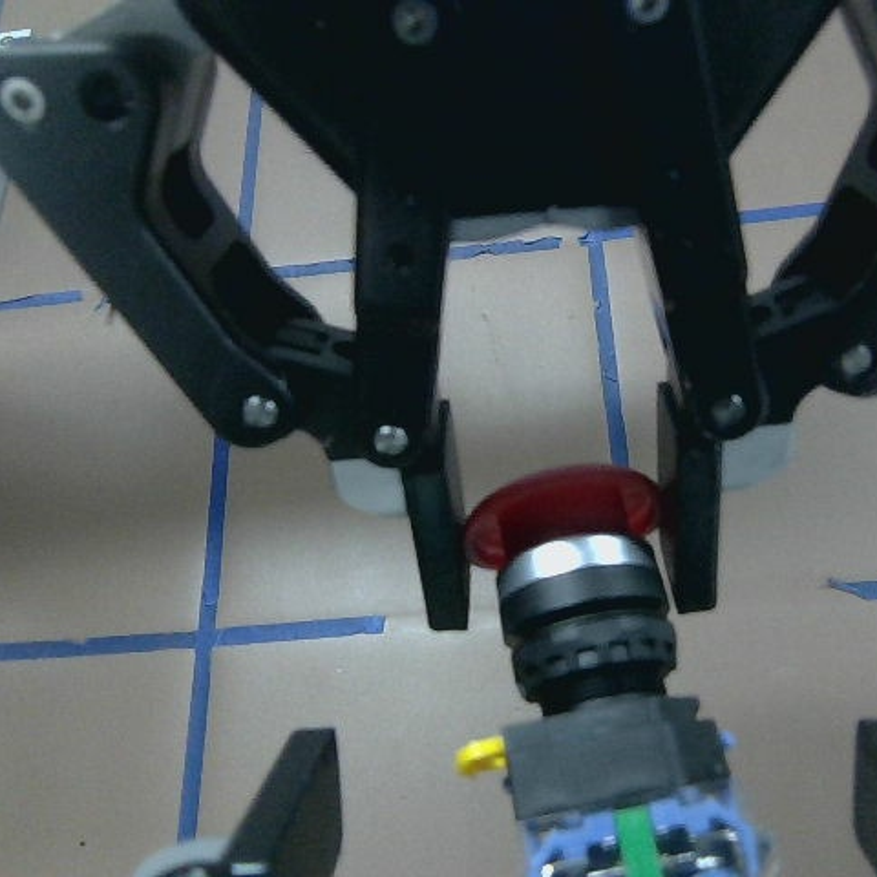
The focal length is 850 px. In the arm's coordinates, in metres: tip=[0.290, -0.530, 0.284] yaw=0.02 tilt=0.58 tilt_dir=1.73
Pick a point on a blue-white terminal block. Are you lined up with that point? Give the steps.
Blue-white terminal block: pixel (625, 832)
Going straight down, the gripper lands at: (590, 744)
Error right in the image ≈ 0.006 m
Error up in the image ≈ -0.016 m
Image right, in the arm's axes = (cos(yaw), sin(yaw)) = (cos(0.02), sin(0.02)) = (1.000, 0.020)
Image up, in the arm's axes = (-sin(yaw), cos(yaw)) = (-0.020, 1.000)
Move = error right × image right + error up × image up = 0.006 × (1.000, 0.020) + (-0.016) × (-0.020, 1.000) = (0.006, -0.016) m
Target = tip + move = (0.290, -0.530) + (0.006, -0.016) = (0.296, -0.546) m
Distance to move = √(0.006² + (-0.016)²) = 0.017 m
Lined up (within 0.02 m)? 0.017 < 0.02, so yes
